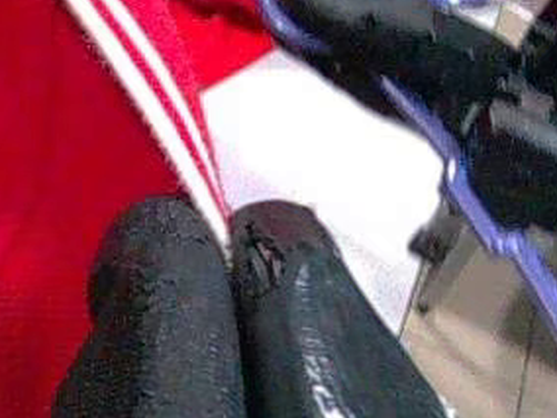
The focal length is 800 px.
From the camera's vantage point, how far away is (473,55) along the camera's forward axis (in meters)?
0.255

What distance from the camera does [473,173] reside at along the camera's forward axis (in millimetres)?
249

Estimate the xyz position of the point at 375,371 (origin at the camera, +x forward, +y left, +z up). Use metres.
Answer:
(0.068, -0.008, -0.013)

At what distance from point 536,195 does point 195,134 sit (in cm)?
17.5

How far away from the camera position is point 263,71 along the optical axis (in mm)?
509

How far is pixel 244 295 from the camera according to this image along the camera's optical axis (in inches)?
3.11

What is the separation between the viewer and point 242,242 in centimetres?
8.5

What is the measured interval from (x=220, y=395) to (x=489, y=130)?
194 mm

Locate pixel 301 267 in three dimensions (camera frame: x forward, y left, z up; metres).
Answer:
(0.079, -0.002, -0.006)

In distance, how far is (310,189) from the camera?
42.5 centimetres

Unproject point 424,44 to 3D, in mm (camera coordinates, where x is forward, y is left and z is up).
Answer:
(257, -45, 52)

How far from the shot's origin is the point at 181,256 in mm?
77

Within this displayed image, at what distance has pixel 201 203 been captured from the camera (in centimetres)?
8.8

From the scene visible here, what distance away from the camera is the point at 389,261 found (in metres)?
0.400
